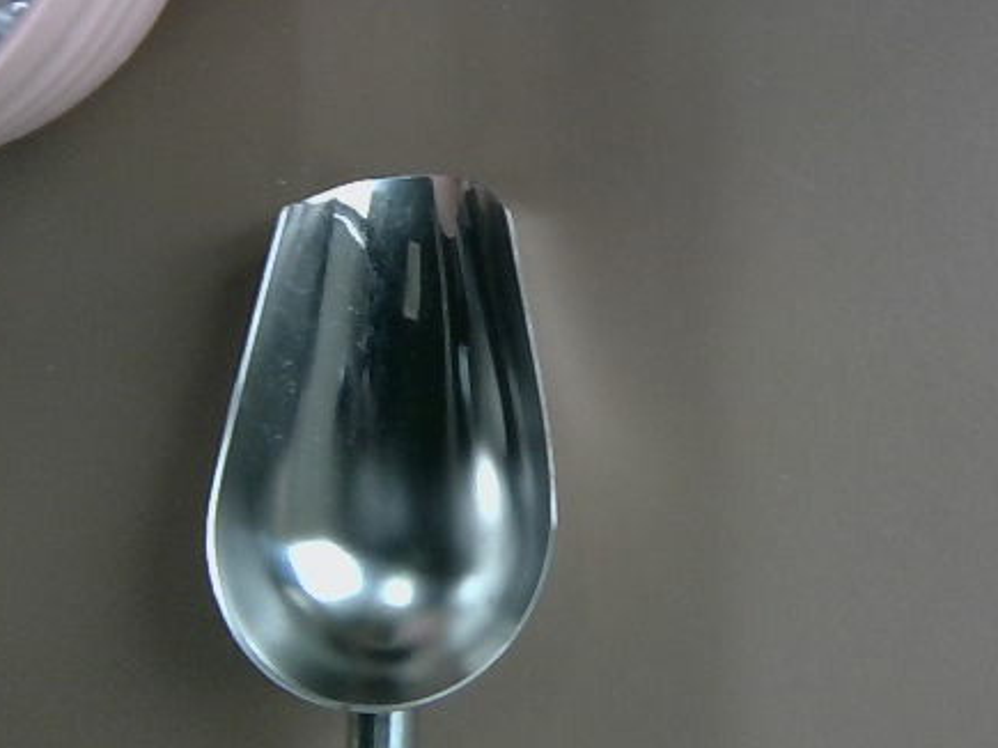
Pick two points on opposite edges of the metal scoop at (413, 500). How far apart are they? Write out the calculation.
Actual size ~ 9.6 cm
Opposite edges: (212, 500), (554, 500)
Size in the image = 554 - 212 = 342 px
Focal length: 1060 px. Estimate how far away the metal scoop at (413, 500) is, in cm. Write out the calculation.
Distance from the camera = focal length * actual size / size in the image = 1060 * 9.6 / 342 = 29.8 cm
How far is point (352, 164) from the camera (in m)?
0.332
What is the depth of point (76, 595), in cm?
34.4
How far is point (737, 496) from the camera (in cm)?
31.2
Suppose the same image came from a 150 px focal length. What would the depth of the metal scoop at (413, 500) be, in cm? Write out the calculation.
Distance from the camera = focal length * actual size / size in the image = 150 * 9.6 / 342 = 4.2 cm
